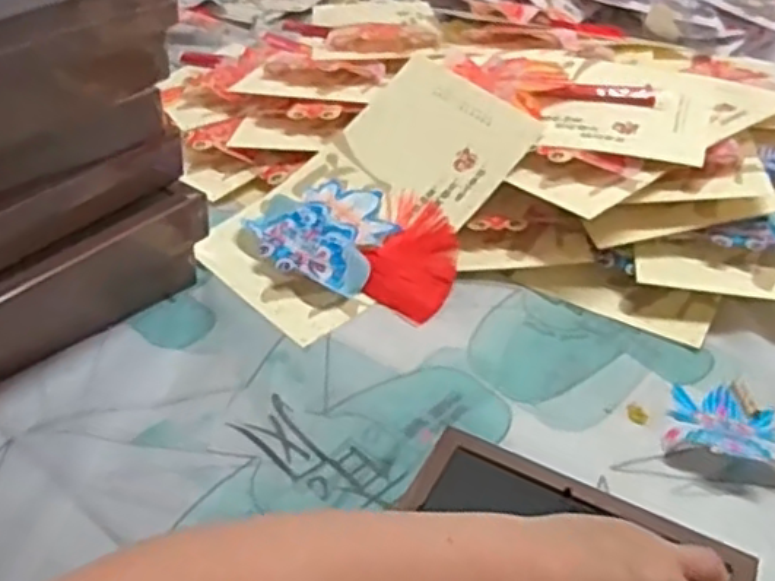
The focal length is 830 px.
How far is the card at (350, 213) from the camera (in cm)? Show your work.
Endpoints: (265, 319), (515, 107)
Actual size ≈ 30.7 cm
Size in the image = √((515 - 265)² + (319 - 107)²) = 328 px
Distance = focal length · actual size / size in the image = 830 · 30.7 / 328 = 77.7 cm
